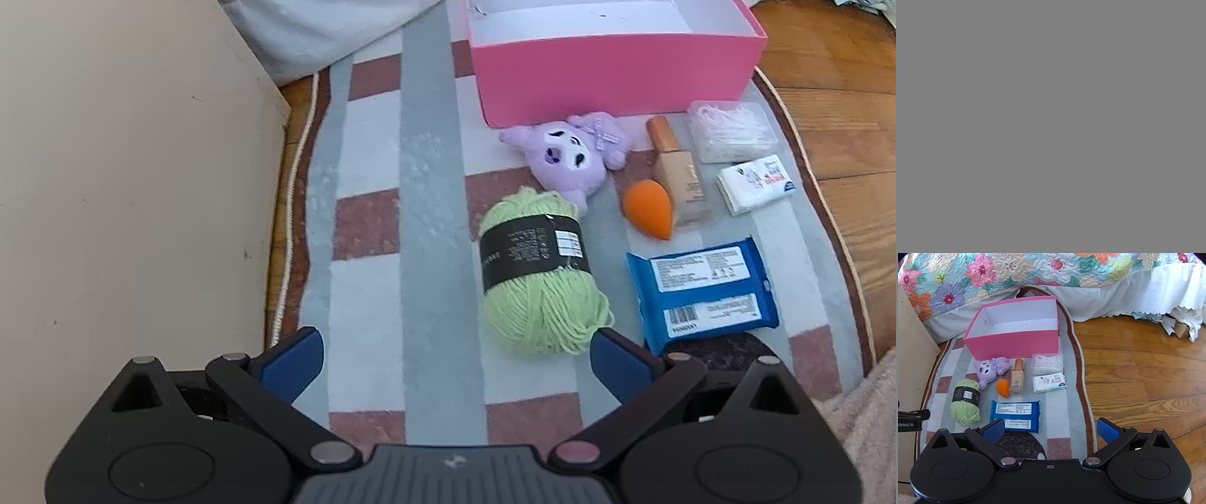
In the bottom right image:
[INFO] width of the foundation bottle at pixel [1017, 376]: 4 centimeters
[INFO] the green yarn ball at pixel [965, 404] camera range: 31 centimeters
[INFO] estimated depth of the empty pink box at pixel [1013, 345]: 39 centimeters
[INFO] estimated 3D distance, the blue wipes pack at pixel [1015, 414] to the white tissue pack at pixel [1049, 382]: 12 centimeters
